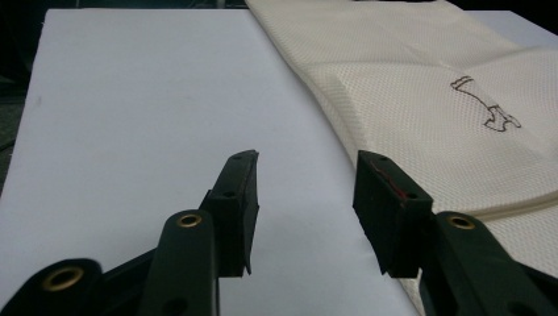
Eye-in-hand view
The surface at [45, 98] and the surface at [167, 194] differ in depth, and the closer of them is the surface at [167, 194].
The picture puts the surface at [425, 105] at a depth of 28.1 centimeters.
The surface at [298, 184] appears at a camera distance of 20.6 centimeters.
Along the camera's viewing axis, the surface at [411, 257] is 7.7 centimeters out.
